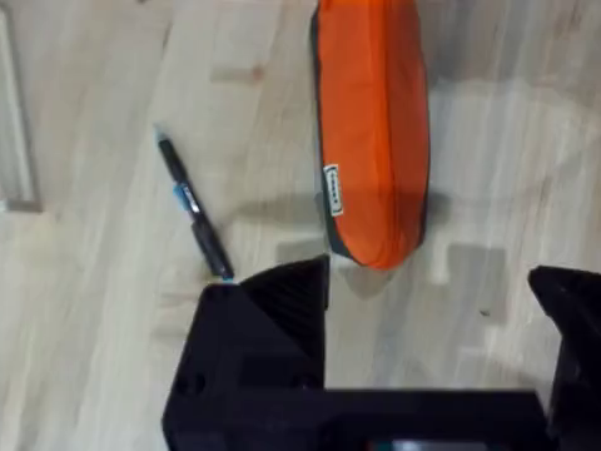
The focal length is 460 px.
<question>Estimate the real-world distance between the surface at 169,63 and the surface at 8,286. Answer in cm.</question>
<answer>22.9 cm</answer>
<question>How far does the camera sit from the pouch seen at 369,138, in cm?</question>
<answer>28.0 cm</answer>
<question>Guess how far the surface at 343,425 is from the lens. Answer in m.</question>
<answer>0.092 m</answer>
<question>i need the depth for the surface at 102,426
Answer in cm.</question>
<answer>38.7 cm</answer>
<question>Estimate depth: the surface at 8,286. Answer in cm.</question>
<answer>39.5 cm</answer>
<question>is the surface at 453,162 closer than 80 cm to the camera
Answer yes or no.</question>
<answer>yes</answer>
